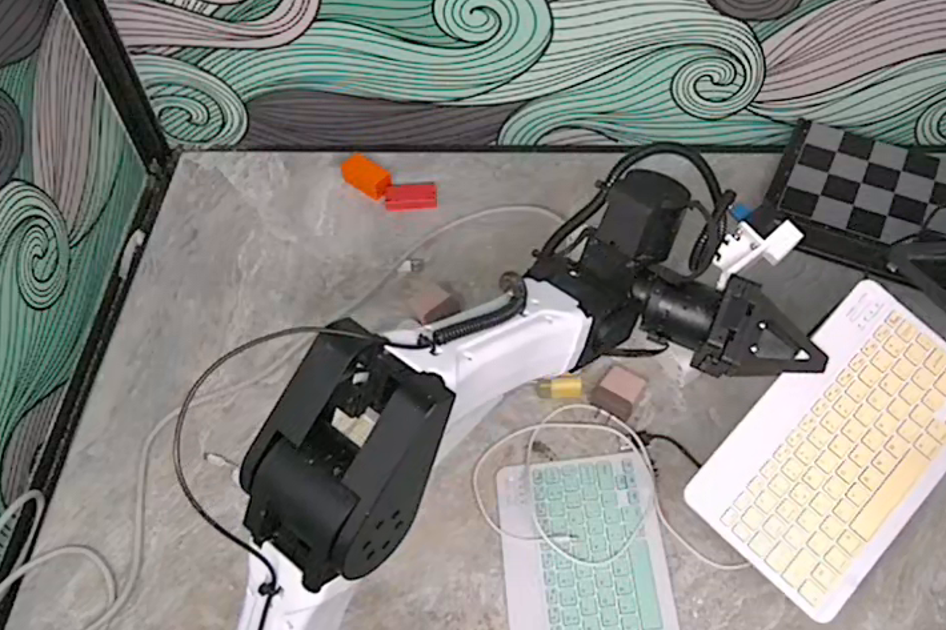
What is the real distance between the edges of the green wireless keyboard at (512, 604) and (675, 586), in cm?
14.8
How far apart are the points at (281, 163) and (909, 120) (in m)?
0.809
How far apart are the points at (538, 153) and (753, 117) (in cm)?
28.3
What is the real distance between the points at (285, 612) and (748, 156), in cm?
83.9
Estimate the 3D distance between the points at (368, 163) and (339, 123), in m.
0.064
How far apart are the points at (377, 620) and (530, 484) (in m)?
0.185
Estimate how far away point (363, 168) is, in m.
1.217
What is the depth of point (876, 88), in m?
1.221
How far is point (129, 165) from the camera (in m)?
1.232
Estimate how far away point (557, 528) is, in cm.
91.5
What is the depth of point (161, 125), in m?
1.253
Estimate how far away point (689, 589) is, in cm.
88.3
